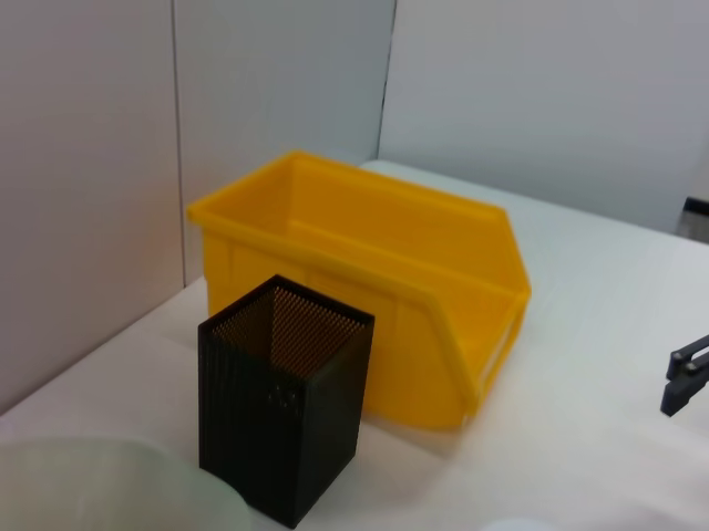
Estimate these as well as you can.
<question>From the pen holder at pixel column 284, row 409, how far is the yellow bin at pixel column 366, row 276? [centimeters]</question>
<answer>10.0</answer>
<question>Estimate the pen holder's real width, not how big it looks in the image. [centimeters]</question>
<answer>10.0</answer>
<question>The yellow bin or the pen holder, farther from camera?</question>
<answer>yellow bin</answer>
